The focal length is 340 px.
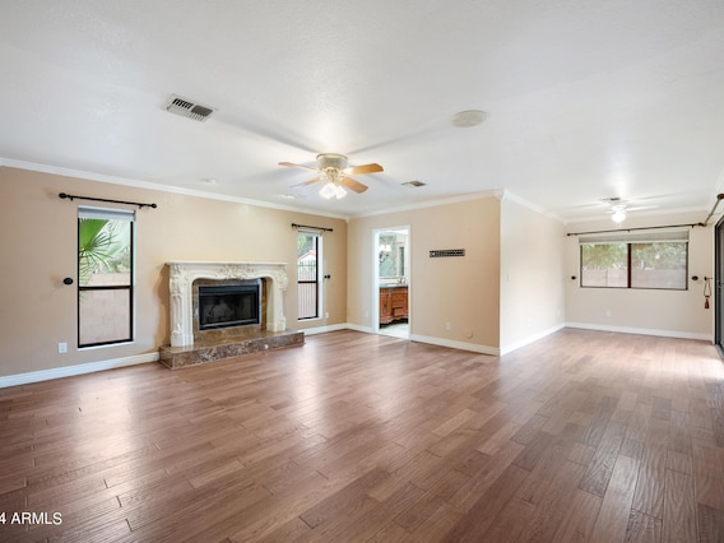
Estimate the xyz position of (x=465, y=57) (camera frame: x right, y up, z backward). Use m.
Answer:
(0.62, 1.26, -1.98)

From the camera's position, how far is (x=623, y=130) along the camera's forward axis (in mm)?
2887

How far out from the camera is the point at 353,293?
7.63 meters

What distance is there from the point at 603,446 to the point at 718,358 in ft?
14.2

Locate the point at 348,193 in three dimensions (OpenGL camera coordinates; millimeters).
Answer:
(-197, 1258, -5462)

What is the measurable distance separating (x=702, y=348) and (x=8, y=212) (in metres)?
10.2

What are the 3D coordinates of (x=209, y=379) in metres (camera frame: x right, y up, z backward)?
(-1.84, -1.31, -4.25)

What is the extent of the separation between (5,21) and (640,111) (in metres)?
4.02

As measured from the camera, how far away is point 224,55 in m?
2.05

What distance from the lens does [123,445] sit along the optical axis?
8.79 ft

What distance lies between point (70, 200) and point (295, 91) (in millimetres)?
3835

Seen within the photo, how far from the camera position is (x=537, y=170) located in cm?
410

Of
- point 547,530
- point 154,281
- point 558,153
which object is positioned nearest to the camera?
point 547,530

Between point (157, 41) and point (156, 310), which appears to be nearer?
point (157, 41)

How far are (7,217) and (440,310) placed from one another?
19.4 feet

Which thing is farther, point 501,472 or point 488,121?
point 488,121

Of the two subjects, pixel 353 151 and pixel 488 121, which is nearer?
pixel 488 121

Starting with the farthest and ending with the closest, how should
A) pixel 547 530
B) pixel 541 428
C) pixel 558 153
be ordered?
pixel 558 153 → pixel 541 428 → pixel 547 530

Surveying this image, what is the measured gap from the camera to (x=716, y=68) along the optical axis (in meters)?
1.98

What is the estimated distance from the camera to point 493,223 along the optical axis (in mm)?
5262

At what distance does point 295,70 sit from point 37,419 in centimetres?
369

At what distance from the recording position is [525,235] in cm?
602

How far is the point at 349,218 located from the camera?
25.4 ft
